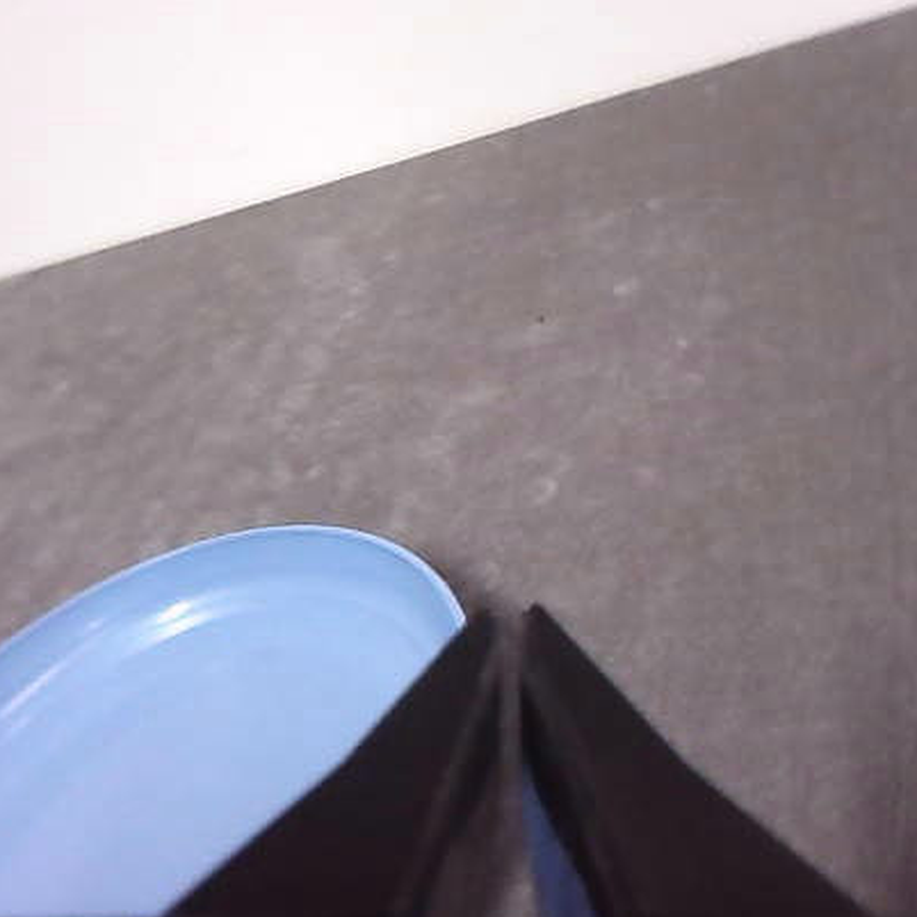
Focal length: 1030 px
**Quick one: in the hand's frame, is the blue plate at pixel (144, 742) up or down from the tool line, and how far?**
143 mm down

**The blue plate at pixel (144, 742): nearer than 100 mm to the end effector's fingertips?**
No

